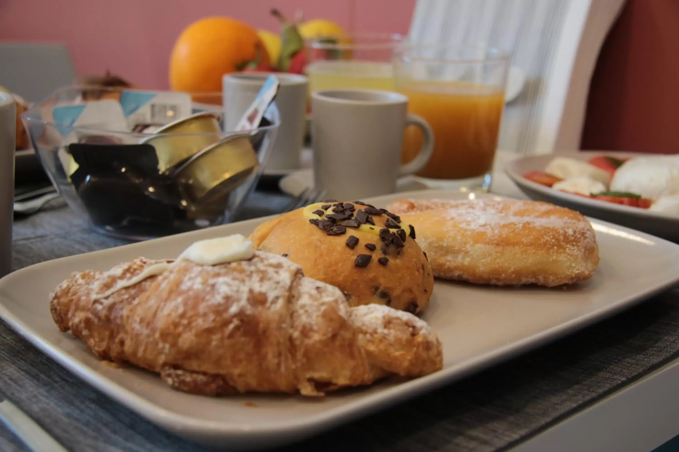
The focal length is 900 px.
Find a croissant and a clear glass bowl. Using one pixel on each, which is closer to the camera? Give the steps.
Croissant: pixel (240, 327), depth ≈ 31.8 cm
Clear glass bowl: pixel (151, 167), depth ≈ 46.4 cm
Depths: 31.8 < 46.4
Closer to the camera: croissant
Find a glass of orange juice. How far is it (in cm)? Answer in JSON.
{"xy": [453, 108], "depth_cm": 62.9}
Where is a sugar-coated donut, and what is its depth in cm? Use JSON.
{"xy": [502, 241], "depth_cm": 41.3}
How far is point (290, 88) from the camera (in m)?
0.603
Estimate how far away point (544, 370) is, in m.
0.359
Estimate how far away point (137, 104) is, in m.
0.540
